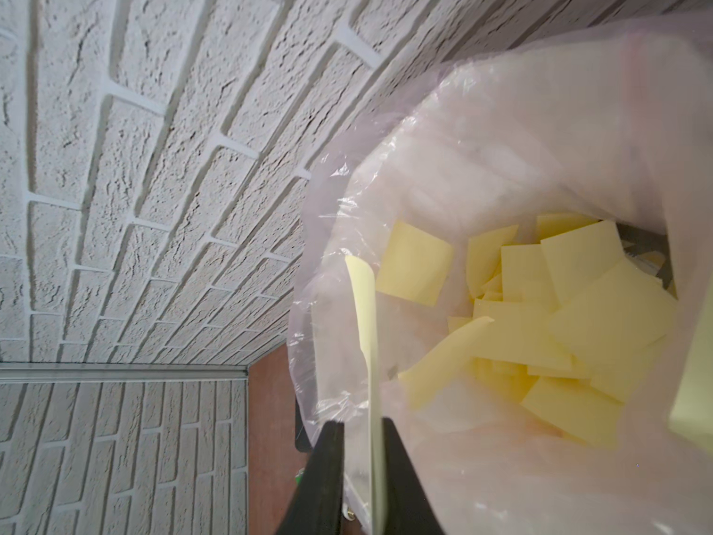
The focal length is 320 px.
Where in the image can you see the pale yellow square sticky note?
[371,353]

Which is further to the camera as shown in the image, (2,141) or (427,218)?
(2,141)

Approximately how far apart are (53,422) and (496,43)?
106.0cm

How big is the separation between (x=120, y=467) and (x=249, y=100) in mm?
887

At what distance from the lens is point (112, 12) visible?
0.22 metres

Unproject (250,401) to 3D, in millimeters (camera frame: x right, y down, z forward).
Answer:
(-326, 385, 999)

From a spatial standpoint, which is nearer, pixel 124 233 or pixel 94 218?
pixel 94 218

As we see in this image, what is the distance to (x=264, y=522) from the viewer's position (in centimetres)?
84.5

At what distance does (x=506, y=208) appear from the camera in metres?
0.25

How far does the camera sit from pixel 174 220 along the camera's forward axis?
1.336 feet

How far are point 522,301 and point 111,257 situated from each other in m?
0.52

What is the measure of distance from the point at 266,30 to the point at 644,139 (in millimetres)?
252

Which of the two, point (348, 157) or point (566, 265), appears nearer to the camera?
point (348, 157)

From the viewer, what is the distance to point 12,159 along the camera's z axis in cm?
30.1

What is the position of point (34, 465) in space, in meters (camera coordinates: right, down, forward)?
(-0.680, 0.389, 0.690)

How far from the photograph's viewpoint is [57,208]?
1.176 feet

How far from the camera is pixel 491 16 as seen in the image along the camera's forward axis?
10.07 inches

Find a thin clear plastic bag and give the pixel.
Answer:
(534, 142)

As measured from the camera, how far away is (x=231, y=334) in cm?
78.0
